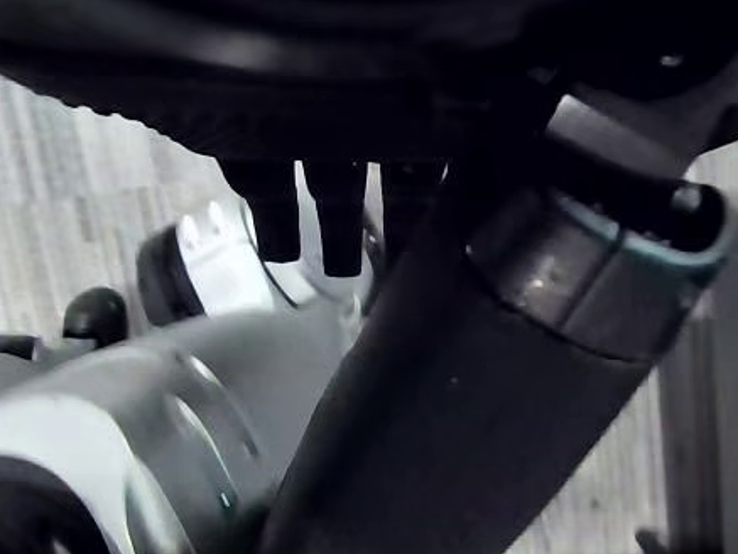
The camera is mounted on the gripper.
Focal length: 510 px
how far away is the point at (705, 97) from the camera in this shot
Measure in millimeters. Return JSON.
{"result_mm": 54}
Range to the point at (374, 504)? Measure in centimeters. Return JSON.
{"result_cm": 7.7}
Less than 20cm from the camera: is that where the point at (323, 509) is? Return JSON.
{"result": true}
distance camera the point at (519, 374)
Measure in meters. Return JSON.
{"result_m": 0.062}
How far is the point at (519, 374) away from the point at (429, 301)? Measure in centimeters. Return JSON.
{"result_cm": 1.5}
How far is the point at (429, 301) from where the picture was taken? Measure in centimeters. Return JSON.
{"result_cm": 6.5}
